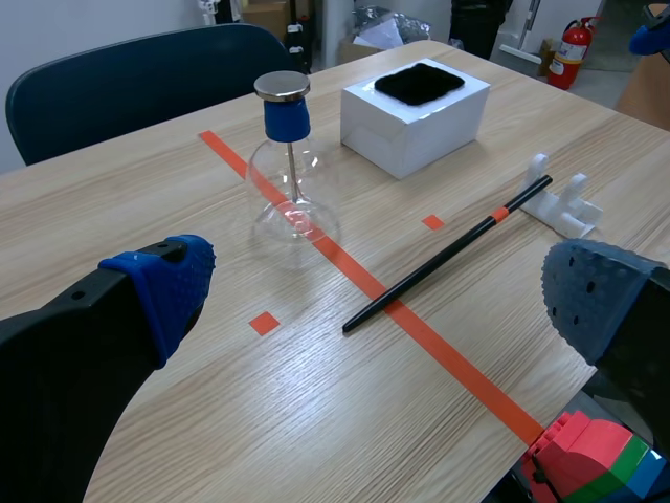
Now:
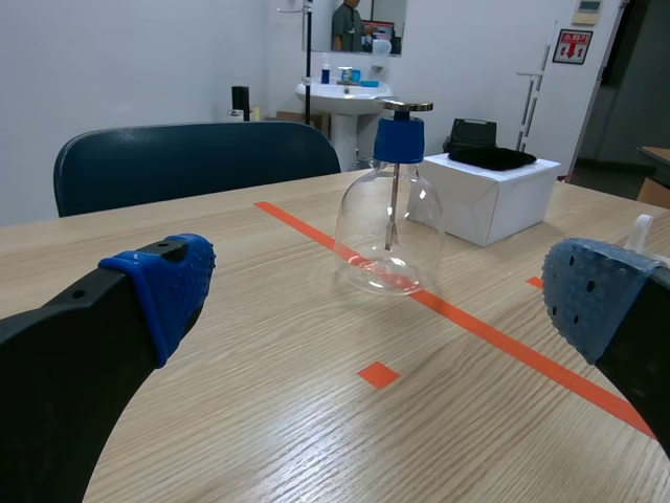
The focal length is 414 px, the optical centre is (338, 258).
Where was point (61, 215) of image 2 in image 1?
[25, 163]
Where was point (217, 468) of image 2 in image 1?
[141, 399]
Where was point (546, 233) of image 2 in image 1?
[471, 156]
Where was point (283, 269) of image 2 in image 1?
[212, 219]
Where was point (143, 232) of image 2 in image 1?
[97, 181]
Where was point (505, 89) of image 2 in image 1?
out of view
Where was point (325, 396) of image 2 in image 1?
[221, 343]
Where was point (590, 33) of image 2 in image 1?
out of view
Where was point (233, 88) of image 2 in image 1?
out of view
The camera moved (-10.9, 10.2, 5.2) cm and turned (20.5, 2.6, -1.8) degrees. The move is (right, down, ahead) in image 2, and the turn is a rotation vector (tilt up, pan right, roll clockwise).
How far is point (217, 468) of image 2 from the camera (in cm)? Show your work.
Same point in image 1: (141, 399)
Lens distortion: small
Corrected for the turn = (141, 399) rotated by (-20.5, -2.6, 1.8) degrees = (61, 595)
Disparity in x = 61 - 217 = -156 px
Pixels from centre = 61 - 338 = -277 px
Depth = (focal length * move right - pixels from centre * move ahead) / disparity = (414 * (-10.9) - (-277) * 5.2) / (-156) = (-4512.6 - (-1440.4)) / (-156) = -3072.2 / (-156) = 19.7 cm
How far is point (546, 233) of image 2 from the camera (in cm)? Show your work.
Same point in image 1: (471, 156)
Lens distortion: small
Corrected for the turn = (471, 156) rotated by (-20.5, -2.6, 1.8) degrees = (449, 310)
Disparity in x = 449 - 546 = -97 px
Pixels from centre = 449 - 338 = 111 px
Depth = (focal length * move right - pixels from centre * move ahead) / disparity = (414 * (-10.9) - 111 * 5.2) / (-97) = (-4512.6 - 577.2) / (-97) = -5089.8 / (-97) = 52.5 cm
